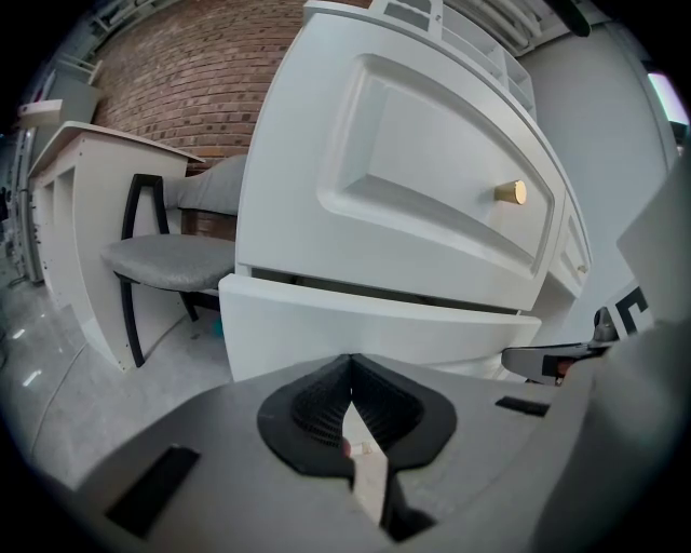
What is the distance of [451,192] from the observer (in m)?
0.102

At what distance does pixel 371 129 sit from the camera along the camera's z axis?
3.24 inches

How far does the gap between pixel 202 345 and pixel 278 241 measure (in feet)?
2.539

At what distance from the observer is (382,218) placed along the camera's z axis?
104 mm

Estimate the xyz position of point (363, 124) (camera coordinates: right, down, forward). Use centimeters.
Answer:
(1.0, -9.4, 8.1)

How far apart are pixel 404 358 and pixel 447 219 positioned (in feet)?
0.373

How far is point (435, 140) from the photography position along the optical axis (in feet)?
0.289

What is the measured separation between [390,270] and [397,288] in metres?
0.017

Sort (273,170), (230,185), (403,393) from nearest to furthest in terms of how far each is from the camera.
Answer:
(403,393) → (273,170) → (230,185)

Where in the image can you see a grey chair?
(161, 256)

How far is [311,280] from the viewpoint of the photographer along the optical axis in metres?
0.119

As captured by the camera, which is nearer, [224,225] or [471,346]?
[471,346]

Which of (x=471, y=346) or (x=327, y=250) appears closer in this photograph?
(x=327, y=250)

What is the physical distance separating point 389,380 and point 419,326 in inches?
2.14

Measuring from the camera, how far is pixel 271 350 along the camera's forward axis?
0.104 metres

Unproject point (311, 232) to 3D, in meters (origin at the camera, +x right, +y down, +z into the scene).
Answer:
(-0.023, -0.027, 0.099)

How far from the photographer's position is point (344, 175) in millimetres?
92

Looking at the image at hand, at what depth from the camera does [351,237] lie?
0.104 m
